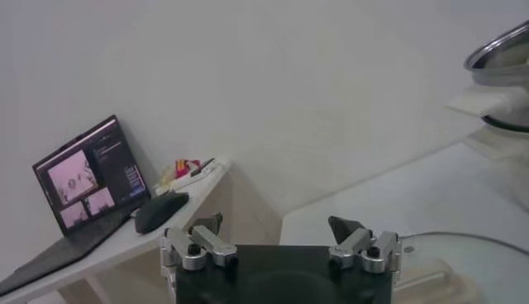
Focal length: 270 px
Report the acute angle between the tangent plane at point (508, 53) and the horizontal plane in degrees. 85
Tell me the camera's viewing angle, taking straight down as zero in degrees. 77
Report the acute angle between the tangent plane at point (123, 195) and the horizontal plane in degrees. 75
